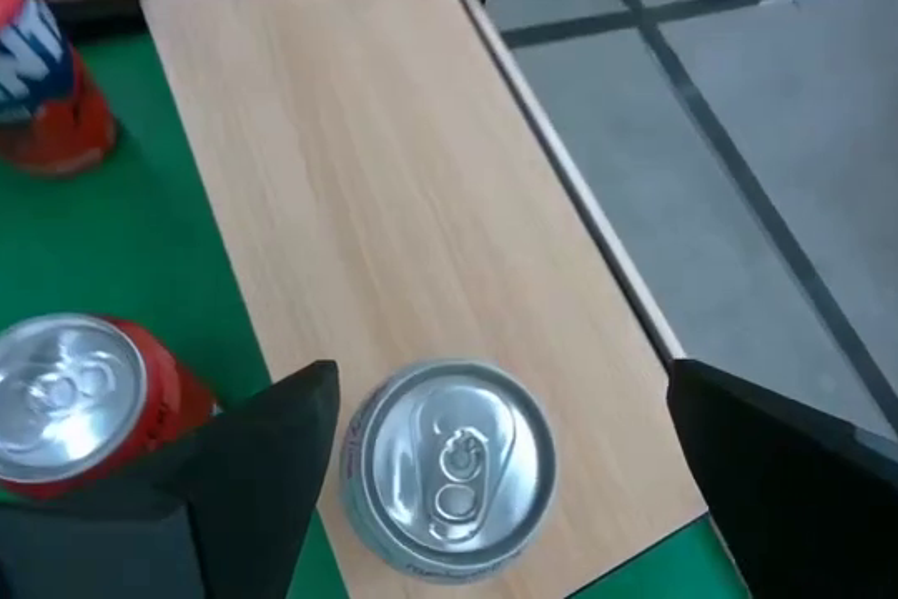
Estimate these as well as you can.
Q1. After a 90-degree clockwise rotation of the image, is the red Fanta can at <15, 84> positioned below or above the silver can at <448, 456>? Format: JSON
A1. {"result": "above"}

Q2. Would a rightward swipe starting at the silver can at <448, 456>, as seen by the camera, head toward the red Fanta can at <15, 84>? Format: JSON
A2. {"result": "no"}

Q3. Suppose the silver can at <448, 456> and the red Fanta can at <15, 84> traded spots. Would the silver can at <448, 456> then be nearer the camera than the red Fanta can at <15, 84>? Format: JSON
A3. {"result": "no"}

Q4. Cropping away the upper part of the picture bit by bit, which of the red Fanta can at <15, 84> or the silver can at <448, 456> is the last to remain? Format: JSON
A4. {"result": "the silver can"}

